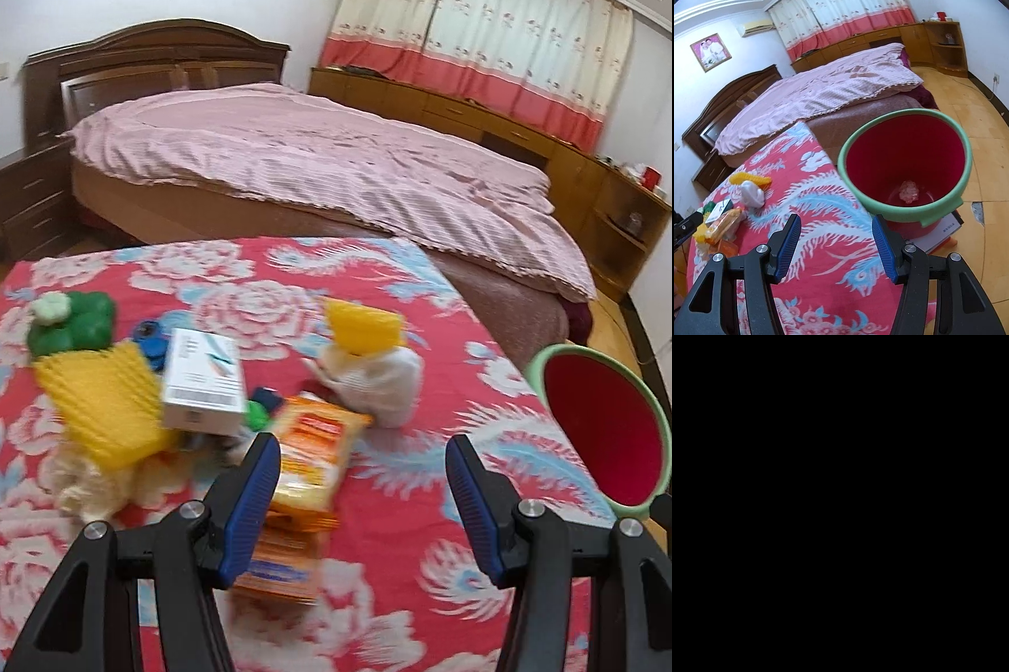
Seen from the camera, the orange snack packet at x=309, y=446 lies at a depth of 0.164 metres.
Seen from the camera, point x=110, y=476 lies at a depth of 0.153 metres.
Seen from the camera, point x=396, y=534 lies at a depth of 0.188 metres.
